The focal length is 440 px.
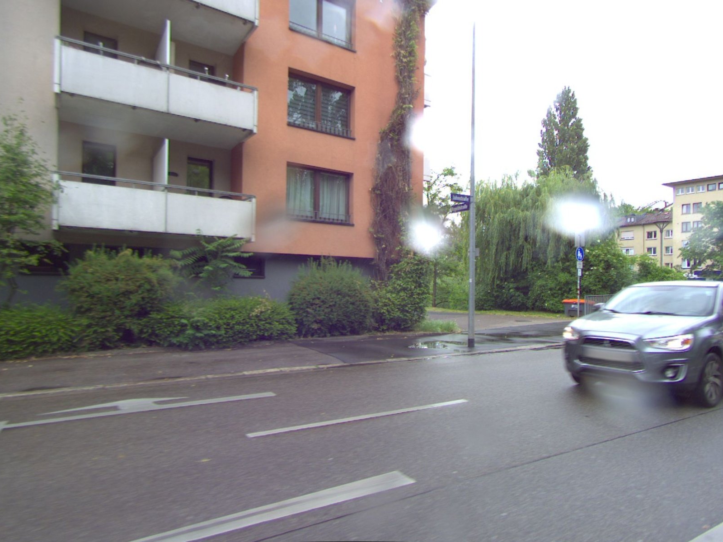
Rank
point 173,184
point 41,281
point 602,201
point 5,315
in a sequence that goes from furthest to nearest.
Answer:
point 602,201 > point 173,184 > point 41,281 > point 5,315

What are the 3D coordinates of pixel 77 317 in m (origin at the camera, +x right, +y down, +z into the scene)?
(-5.84, 0.91, 9.04)

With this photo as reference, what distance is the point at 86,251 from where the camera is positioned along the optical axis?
29.5ft

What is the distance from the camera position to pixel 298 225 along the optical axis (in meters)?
13.5

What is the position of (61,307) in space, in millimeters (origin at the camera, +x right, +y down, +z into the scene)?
(-6253, 730, 9176)

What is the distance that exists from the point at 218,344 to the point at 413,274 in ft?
19.5

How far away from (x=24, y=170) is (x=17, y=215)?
946 mm

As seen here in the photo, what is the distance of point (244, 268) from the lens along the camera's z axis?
13307 millimetres

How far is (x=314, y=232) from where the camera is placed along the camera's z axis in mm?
13807

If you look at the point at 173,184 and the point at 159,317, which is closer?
the point at 159,317

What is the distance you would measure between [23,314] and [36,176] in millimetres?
3133

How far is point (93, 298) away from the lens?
897 centimetres

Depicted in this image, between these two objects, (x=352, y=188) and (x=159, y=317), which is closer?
(x=159, y=317)

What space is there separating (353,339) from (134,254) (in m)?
5.76

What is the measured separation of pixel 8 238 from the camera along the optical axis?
316 inches

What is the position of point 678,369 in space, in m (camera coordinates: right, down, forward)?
(4.09, 1.23, 5.78)

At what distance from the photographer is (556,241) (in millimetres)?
23507

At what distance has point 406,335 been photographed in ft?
43.3

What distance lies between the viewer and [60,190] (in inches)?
366

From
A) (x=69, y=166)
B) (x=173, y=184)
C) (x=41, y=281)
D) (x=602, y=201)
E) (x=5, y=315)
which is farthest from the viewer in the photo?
(x=602, y=201)

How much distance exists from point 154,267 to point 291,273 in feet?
11.8

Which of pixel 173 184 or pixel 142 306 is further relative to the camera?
pixel 173 184

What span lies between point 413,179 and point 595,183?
15.5 m
